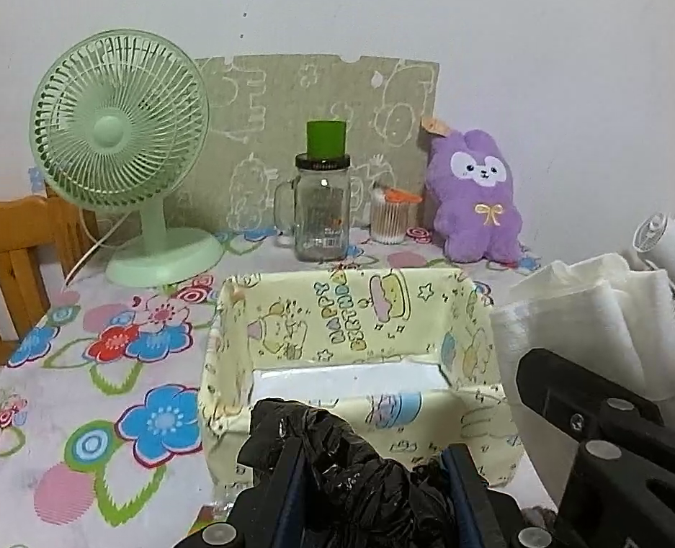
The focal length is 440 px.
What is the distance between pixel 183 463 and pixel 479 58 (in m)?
0.691

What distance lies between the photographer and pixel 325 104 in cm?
65.5

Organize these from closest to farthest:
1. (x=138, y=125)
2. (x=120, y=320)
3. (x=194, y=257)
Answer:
(x=138, y=125), (x=120, y=320), (x=194, y=257)

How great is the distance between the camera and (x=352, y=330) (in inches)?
14.32

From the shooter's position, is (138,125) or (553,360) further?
(138,125)

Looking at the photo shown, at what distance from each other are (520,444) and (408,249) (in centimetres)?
42.9

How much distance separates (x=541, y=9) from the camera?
0.599 metres

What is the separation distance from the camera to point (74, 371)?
37.9 centimetres

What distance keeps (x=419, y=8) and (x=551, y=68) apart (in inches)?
9.86

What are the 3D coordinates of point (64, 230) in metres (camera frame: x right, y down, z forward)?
(-0.449, -0.087, 0.631)

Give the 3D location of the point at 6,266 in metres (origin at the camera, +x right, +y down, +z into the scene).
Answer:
(-0.610, -0.039, 0.651)

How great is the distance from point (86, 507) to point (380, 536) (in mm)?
260

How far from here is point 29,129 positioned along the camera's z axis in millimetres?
403

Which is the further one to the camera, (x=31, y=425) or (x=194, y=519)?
(x=31, y=425)

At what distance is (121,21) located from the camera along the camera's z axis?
547 millimetres

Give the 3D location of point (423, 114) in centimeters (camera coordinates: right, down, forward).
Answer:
(13.2, -26.1, 67.4)

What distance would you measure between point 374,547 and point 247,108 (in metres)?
0.654

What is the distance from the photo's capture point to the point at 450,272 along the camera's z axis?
0.359 m

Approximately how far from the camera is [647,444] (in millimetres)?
66

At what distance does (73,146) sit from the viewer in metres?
0.415

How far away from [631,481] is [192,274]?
57.0 centimetres

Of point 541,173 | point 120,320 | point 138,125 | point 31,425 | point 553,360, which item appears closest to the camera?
point 553,360

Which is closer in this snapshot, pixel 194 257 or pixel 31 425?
pixel 31 425
